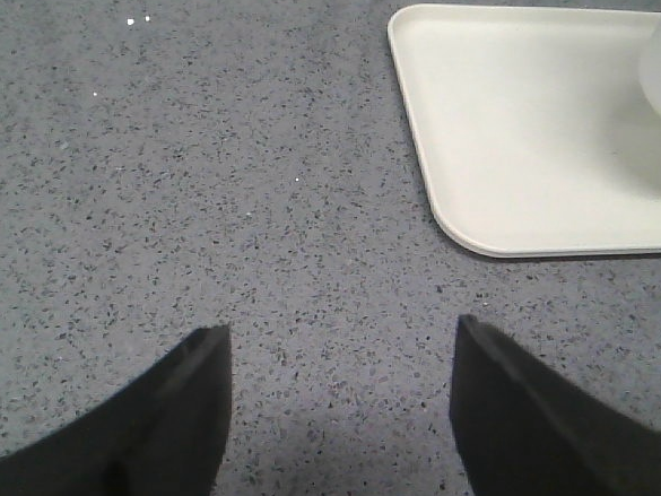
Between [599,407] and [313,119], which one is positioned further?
[313,119]

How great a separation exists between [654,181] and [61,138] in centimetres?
34.8

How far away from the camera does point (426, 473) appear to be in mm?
229

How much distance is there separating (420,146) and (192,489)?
0.256m

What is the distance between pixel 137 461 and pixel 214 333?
0.035 meters

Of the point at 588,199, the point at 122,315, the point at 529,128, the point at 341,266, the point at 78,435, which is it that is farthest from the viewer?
the point at 529,128

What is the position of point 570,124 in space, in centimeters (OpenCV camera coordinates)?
(15.6, -8.0, 35.6)

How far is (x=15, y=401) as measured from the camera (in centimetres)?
23.1

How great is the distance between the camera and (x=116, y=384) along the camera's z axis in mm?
238

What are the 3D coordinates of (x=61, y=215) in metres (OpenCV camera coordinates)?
(-0.135, -0.017, 0.283)

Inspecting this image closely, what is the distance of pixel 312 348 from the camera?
0.835 feet

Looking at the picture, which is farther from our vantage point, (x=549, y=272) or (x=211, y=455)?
(x=549, y=272)

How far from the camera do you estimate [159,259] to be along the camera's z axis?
27.4cm

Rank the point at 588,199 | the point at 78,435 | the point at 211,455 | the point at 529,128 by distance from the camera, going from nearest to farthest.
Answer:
the point at 78,435, the point at 211,455, the point at 588,199, the point at 529,128

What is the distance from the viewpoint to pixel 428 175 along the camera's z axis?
0.994 ft

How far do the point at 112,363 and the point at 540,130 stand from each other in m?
0.281

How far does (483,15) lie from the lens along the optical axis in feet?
1.333

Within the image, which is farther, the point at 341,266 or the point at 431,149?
the point at 431,149

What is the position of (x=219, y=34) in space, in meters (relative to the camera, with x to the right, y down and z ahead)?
(-0.076, -0.146, 0.378)

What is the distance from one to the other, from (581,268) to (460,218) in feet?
0.224

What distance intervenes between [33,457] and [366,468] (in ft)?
0.584

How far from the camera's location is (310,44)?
382 millimetres

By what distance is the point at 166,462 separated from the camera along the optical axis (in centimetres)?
8.2
